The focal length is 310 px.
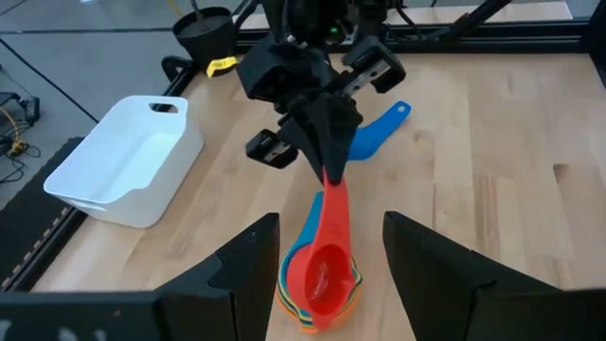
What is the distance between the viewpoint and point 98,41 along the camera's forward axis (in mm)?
3053

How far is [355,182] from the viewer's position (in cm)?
41.9

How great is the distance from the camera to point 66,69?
277.1cm

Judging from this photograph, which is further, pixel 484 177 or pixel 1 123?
pixel 1 123

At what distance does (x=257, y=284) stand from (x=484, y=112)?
49.4 centimetres

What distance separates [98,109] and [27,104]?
625 mm

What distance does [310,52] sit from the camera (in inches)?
11.85

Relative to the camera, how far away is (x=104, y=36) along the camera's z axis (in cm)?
310.1

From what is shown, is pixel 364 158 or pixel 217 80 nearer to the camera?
pixel 364 158

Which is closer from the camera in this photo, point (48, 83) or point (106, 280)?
point (106, 280)

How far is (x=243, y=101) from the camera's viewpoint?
577 millimetres

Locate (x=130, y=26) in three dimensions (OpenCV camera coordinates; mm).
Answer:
(-1822, -1522, 3154)

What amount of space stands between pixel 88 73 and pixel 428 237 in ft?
10.964

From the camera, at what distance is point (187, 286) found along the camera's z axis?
5.7 cm

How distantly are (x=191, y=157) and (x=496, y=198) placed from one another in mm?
432

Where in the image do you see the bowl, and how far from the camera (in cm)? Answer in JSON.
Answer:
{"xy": [322, 276], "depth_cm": 28.5}

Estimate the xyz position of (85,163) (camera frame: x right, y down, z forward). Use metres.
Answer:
(-0.322, -0.015, 0.444)

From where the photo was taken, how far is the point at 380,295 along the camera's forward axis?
323mm
